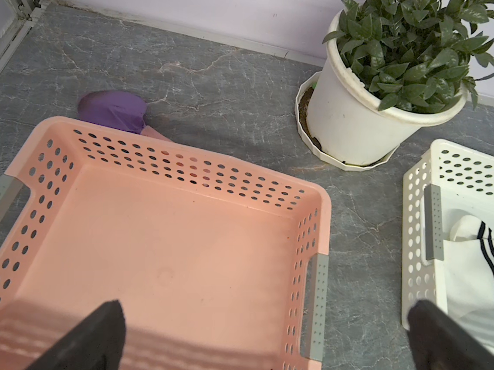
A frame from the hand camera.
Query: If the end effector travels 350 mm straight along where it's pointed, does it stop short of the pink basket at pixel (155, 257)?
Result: no
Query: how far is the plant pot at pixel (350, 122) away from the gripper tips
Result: 283 mm
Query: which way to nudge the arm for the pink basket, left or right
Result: left
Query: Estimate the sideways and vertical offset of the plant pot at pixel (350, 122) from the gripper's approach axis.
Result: right by 105 mm and down by 38 mm
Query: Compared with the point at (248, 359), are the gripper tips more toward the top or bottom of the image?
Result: top
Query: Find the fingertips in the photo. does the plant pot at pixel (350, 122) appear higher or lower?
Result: higher
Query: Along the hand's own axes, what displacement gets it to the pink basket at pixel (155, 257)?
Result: left by 115 mm, down by 155 mm and forward by 177 mm
